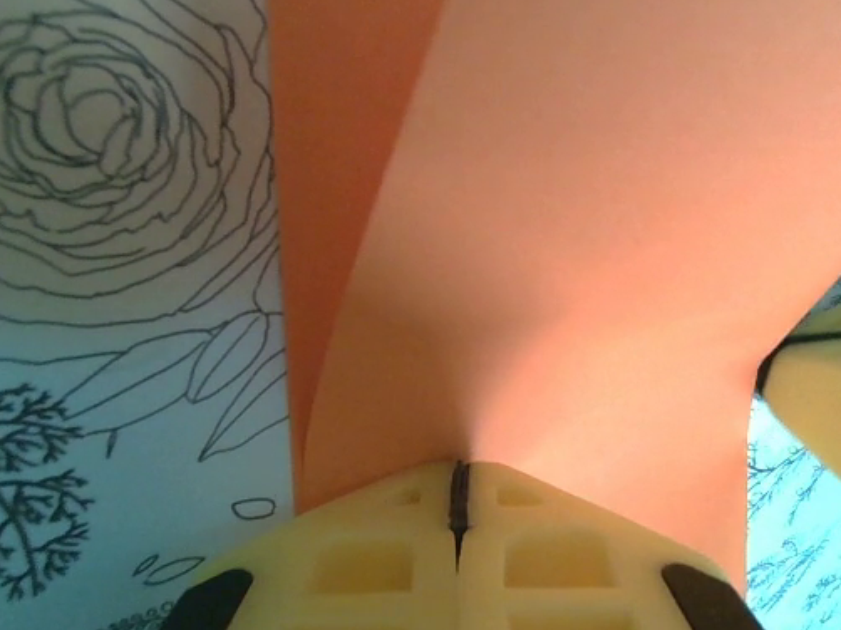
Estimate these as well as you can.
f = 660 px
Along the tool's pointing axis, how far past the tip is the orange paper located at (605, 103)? Approx. 8 millimetres.
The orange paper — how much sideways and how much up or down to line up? Just 18 millimetres to the right and 54 millimetres up.
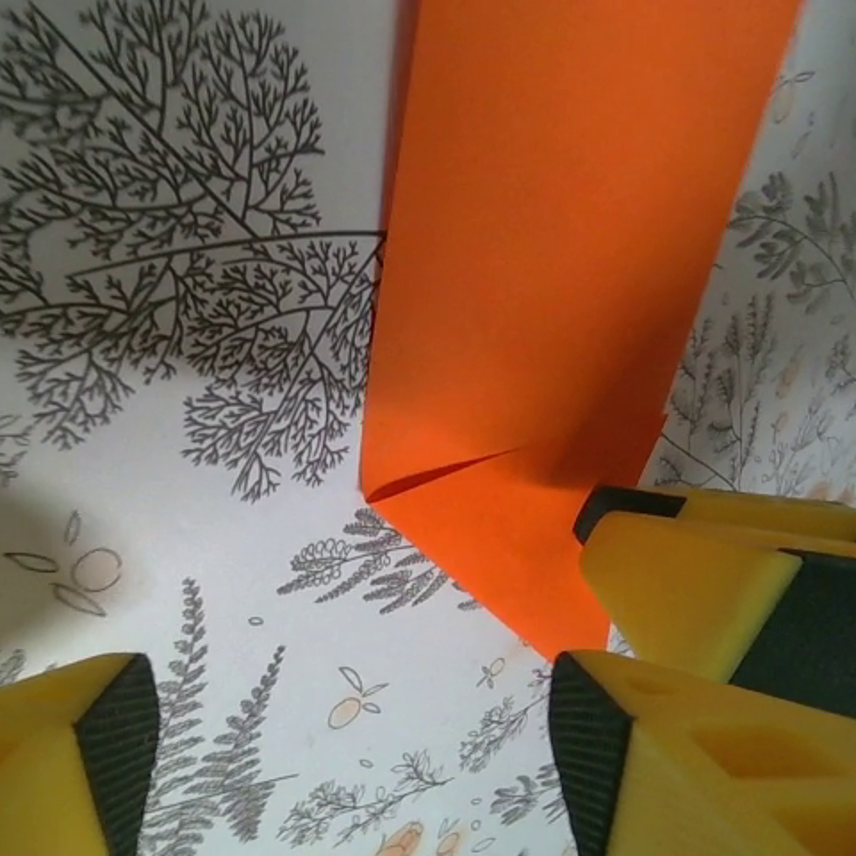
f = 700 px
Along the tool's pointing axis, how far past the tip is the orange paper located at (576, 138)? Approx. 66 millimetres.
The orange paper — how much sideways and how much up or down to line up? Just 41 millimetres to the right and 65 millimetres up.
